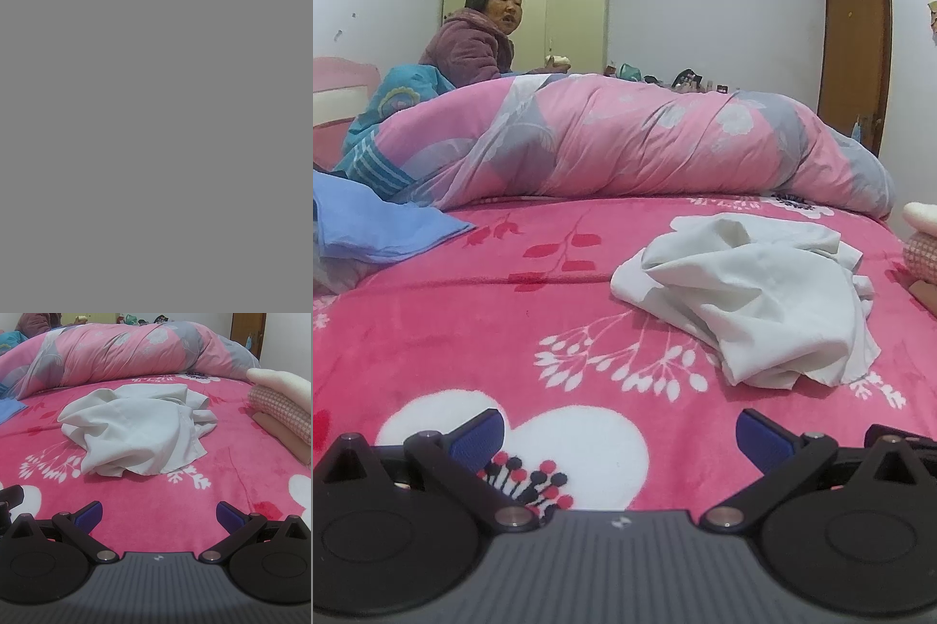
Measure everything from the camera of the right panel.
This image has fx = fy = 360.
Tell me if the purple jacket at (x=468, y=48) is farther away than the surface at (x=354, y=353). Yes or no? Yes
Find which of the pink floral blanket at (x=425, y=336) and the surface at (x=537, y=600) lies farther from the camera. The pink floral blanket at (x=425, y=336)
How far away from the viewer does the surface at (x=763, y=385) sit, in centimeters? Approx. 24.9 centimeters
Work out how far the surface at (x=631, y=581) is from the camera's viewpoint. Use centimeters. Approx. 4.3 centimeters
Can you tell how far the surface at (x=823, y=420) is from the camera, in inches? Approx. 8.7 inches
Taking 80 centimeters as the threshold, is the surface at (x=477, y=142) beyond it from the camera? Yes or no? No
